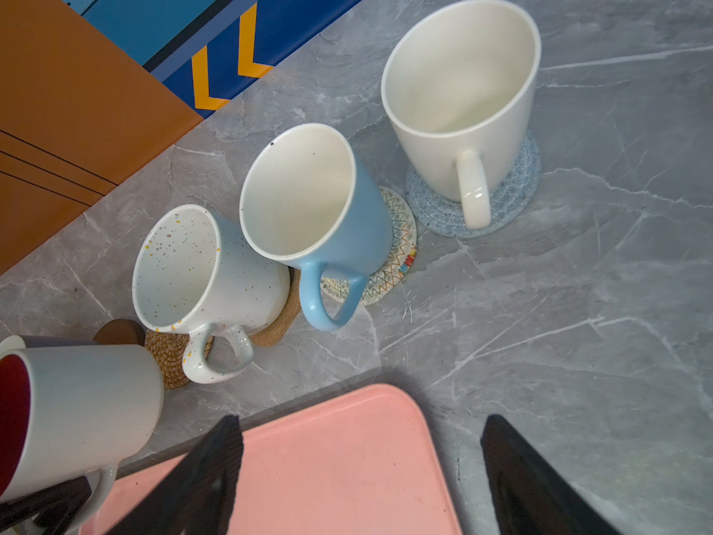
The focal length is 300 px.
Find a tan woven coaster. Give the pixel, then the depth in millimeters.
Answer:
(168, 357), 344 millimeters

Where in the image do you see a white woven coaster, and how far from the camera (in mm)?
[397,252], 256 mm

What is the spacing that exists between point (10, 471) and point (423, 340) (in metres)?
0.298

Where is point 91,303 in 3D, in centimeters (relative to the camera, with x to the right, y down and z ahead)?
(-37.5, 4.7, 44.0)

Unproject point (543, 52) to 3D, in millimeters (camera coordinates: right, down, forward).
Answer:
(162, -174, 250)

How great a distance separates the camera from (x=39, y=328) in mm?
482

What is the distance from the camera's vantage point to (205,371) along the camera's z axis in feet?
0.669

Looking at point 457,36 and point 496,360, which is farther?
point 496,360

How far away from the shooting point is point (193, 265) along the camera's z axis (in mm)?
280

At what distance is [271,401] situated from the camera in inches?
11.07

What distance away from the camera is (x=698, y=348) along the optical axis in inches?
6.65

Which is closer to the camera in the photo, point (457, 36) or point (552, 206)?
point (457, 36)

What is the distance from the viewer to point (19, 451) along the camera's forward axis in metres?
0.223

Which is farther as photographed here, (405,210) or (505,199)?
(405,210)

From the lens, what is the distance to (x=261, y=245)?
18.6cm

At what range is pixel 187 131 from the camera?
1.566 feet

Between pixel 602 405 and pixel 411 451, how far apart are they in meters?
0.126

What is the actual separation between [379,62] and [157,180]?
355 millimetres

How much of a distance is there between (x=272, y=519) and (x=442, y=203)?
278mm

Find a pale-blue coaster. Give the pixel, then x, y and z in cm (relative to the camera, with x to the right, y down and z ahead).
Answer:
(504,199), at (11.5, -5.0, 22.8)
